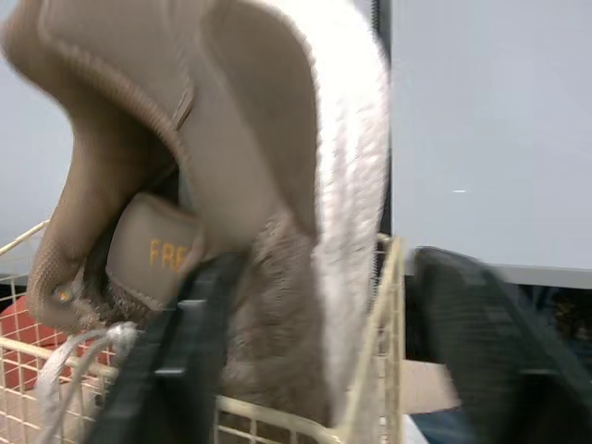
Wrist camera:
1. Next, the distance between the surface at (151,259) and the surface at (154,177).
Approximately 2.9cm.
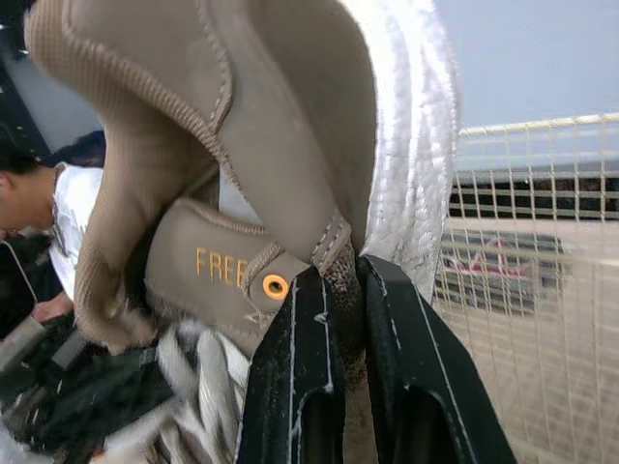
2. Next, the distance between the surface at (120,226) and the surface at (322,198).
Approximately 7.5cm.
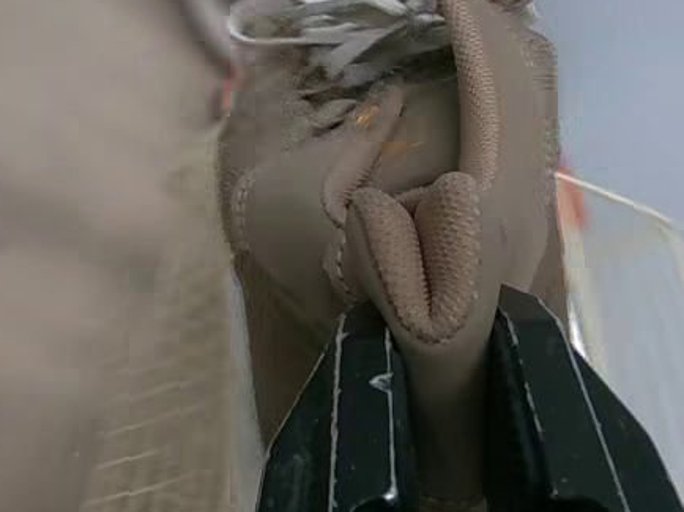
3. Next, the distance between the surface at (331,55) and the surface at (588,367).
Approximately 8.4cm.
